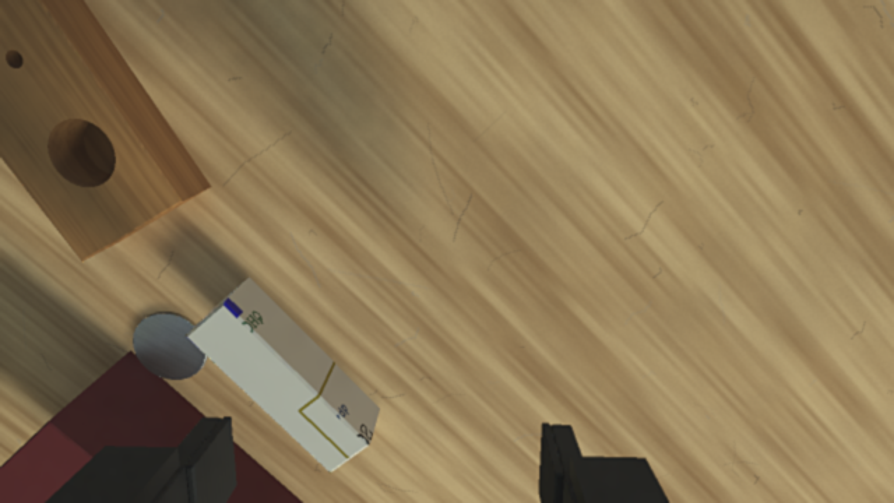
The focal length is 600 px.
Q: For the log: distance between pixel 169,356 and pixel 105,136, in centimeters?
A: about 8 cm
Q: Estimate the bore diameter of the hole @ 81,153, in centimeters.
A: about 2 cm
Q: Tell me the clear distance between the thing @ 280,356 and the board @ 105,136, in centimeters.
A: about 3 cm
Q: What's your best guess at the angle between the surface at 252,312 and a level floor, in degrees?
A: about 90°
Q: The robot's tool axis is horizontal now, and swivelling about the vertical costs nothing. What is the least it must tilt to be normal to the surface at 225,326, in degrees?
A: about 90°
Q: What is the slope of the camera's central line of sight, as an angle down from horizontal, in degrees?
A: about 71°
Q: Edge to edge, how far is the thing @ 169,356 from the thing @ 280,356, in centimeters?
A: about 1 cm
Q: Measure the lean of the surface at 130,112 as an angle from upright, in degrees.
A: about 0°
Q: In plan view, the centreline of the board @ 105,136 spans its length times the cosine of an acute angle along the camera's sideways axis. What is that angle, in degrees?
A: about 61°
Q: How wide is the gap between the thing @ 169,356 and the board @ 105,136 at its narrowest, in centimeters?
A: about 3 cm
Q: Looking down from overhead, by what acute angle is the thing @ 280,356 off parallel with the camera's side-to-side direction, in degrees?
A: about 50°
